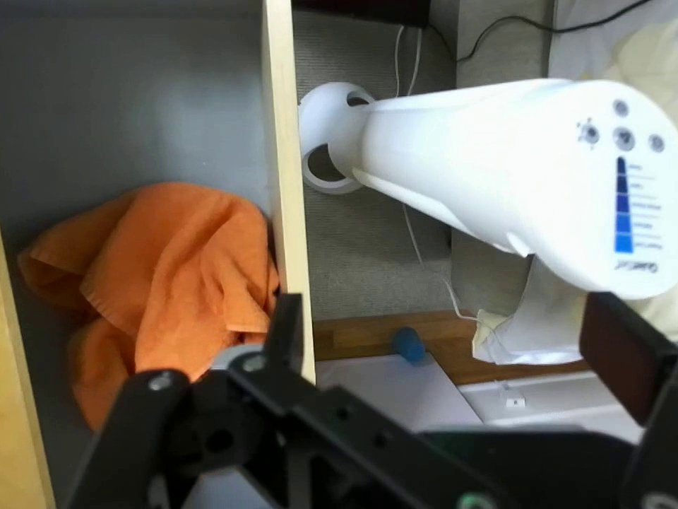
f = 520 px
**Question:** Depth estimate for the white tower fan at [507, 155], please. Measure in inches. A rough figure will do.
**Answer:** ~13 inches

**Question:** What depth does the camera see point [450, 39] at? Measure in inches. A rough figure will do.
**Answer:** ~47 inches

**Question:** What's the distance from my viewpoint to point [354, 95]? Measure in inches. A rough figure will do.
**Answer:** ~46 inches

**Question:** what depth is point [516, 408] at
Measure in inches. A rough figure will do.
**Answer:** ~53 inches

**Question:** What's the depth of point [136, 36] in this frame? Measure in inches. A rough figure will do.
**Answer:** ~26 inches

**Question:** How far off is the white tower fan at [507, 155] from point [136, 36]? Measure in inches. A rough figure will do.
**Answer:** ~21 inches

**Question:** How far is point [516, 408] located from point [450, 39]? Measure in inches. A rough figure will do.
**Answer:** ~36 inches

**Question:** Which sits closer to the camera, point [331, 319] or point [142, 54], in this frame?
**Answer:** point [142, 54]

